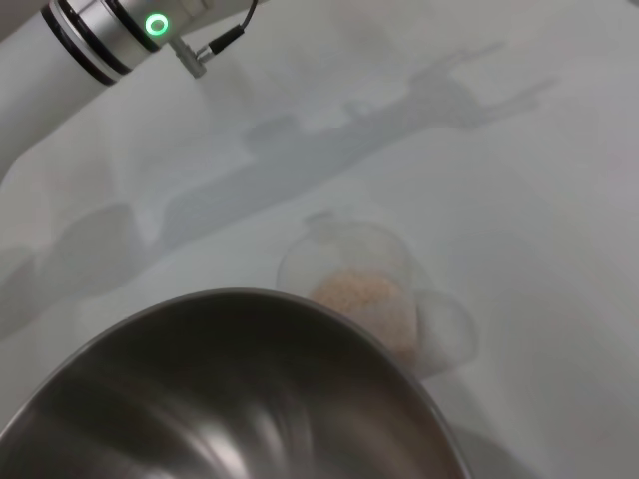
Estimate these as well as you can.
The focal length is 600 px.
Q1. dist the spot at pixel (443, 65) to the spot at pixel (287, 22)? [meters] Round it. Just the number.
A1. 0.19

